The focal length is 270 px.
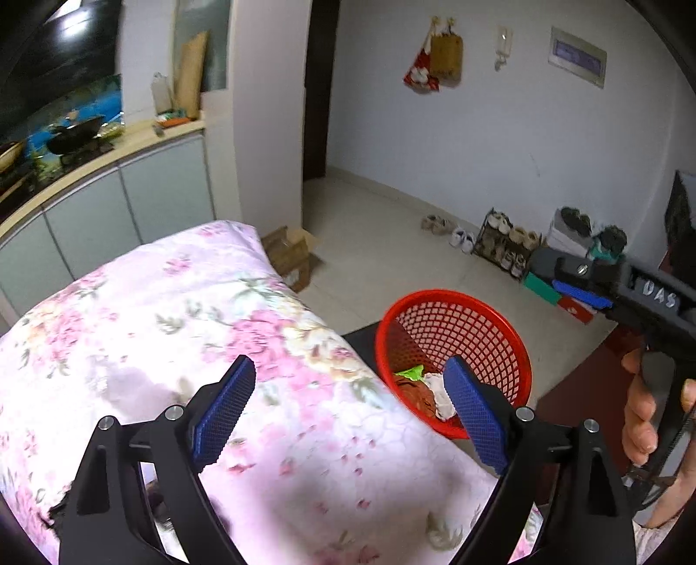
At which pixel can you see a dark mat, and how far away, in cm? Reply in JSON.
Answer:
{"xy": [365, 343], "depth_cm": 49.2}

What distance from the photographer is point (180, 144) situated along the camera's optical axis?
80.1 cm

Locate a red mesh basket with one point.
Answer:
[452,295]

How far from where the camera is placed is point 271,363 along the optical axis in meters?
0.234

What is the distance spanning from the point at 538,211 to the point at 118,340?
1.976 meters

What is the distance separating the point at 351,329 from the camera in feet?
3.690

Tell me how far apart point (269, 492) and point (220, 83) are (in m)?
1.066

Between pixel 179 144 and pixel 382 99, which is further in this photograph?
pixel 382 99

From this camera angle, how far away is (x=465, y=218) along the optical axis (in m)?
1.786

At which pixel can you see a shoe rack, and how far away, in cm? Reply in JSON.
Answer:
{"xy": [504, 243], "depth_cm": 146.6}

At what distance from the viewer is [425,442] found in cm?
19.1

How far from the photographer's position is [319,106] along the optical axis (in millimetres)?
1857

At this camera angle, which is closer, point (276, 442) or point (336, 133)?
point (276, 442)

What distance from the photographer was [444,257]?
156.9cm

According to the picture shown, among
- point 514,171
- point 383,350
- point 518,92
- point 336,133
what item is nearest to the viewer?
point 383,350

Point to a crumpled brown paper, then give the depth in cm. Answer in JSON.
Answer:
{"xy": [415, 391], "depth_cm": 36.9}

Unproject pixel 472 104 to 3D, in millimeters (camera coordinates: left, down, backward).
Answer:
(-807, -1183, -1277)

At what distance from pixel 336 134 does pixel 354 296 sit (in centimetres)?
163.8

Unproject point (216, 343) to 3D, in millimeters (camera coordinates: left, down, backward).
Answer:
(130, 55, -242)

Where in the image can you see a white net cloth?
(437,391)

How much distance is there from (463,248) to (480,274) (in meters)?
0.239

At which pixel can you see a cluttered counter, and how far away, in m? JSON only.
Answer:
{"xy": [130, 182], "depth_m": 0.712}

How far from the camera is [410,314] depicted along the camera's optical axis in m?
0.356
